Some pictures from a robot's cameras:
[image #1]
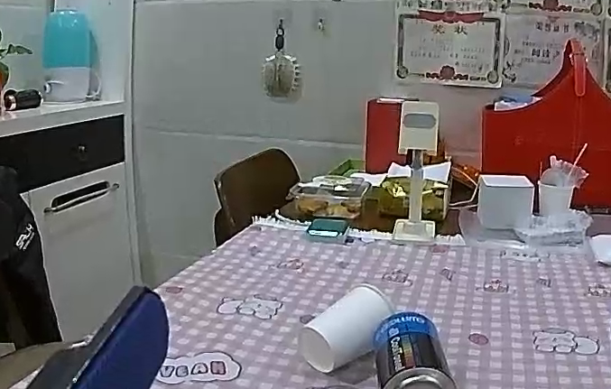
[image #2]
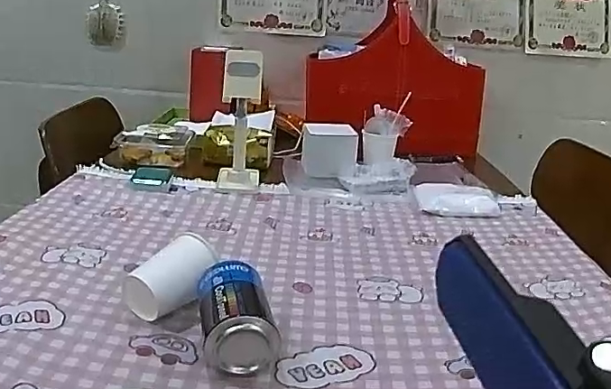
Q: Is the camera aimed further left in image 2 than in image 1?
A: no
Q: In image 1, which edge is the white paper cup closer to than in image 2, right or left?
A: right
